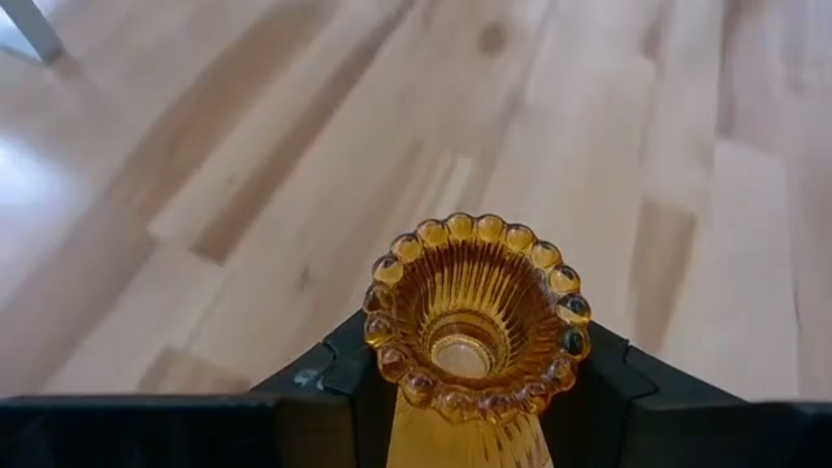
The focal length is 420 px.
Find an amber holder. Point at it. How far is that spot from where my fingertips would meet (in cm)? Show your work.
Where the fingertips would meet: pixel (458, 311), depth ~ 11.0 cm
Amber holder: pixel (477, 307), depth ~ 9.1 cm
Forward = object depth - fingertip depth = 9.1 - 11.0 = -1.9 cm
Right of the fingertips ~ 0.3 cm
Down from the fingertips ~ -0.4 cm
Total distance = sqrt(forward**2 + right**2 + down**2) = sqrt((-1.9)**2 + 0.3**2 + (-0.4)**2) = 2.0 cm
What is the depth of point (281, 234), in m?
0.209
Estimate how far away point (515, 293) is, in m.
0.085
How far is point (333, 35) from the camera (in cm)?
28.6
